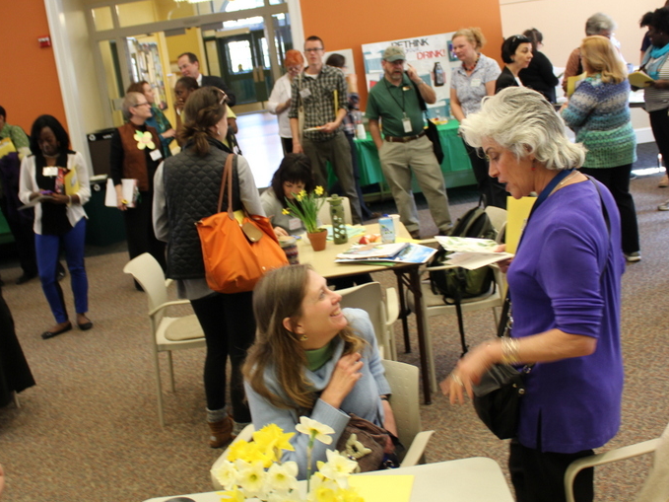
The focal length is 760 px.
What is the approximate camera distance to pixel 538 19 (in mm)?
8944

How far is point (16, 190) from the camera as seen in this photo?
22.9 ft

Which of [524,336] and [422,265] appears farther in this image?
[422,265]

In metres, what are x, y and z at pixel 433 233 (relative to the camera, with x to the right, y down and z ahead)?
(0.85, -0.15, 6.54)

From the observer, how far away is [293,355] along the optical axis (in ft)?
6.72

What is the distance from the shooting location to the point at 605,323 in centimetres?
174

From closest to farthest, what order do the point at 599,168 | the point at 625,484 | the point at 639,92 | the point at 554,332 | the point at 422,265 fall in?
the point at 554,332
the point at 625,484
the point at 422,265
the point at 599,168
the point at 639,92

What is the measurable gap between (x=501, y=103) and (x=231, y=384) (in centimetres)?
212

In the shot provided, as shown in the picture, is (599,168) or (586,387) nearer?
(586,387)

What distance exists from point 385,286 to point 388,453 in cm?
322

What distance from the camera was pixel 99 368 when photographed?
4652mm

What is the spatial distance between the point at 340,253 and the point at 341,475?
7.82 feet

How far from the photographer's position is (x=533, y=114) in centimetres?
171

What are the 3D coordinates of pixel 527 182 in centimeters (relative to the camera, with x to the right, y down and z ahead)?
(45, -16, 177)

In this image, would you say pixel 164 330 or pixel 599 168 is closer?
pixel 164 330

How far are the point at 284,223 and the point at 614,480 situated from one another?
2057 millimetres

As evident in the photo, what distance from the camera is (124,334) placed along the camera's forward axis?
17.1 feet

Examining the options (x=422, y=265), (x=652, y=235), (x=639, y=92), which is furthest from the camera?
(x=639, y=92)

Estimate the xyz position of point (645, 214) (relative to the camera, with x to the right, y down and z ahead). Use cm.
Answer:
(255, -30, 630)

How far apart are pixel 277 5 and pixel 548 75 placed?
4.00 meters

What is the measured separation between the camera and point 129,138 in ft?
17.7

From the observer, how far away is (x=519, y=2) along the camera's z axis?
29.3 ft

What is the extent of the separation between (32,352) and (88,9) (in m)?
5.39
